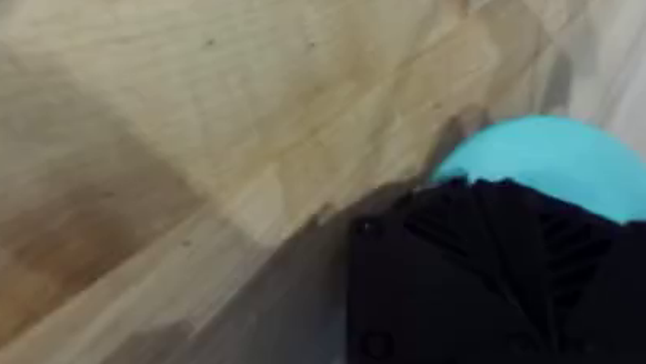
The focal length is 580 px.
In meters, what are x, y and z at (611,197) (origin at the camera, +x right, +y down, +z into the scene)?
(0.109, 0.006, 0.217)

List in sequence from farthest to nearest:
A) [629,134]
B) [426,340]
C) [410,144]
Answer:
[629,134], [410,144], [426,340]

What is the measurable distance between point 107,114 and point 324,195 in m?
0.071

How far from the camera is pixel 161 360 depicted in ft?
0.404

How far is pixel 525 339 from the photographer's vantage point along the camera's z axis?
0.120 meters

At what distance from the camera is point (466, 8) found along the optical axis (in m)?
0.221

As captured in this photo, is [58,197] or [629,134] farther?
[629,134]

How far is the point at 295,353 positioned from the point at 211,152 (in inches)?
2.58

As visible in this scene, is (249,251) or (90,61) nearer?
(90,61)

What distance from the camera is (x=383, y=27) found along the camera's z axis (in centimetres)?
17.5

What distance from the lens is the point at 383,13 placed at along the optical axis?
0.174 metres

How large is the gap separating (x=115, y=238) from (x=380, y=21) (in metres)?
0.103

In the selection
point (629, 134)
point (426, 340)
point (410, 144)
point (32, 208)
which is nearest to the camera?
point (32, 208)

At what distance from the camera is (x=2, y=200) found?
92 mm

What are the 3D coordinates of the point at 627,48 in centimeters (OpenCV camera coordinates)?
(26.9, -11.7, 50.1)

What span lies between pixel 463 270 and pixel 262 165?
55mm

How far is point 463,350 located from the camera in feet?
0.388

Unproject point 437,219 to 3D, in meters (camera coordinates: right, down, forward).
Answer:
(0.033, 0.010, 0.164)

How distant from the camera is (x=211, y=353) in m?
0.135

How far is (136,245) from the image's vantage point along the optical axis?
11.4cm

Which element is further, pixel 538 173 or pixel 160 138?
pixel 538 173

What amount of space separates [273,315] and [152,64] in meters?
0.072

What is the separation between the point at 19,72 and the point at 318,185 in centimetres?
8.3
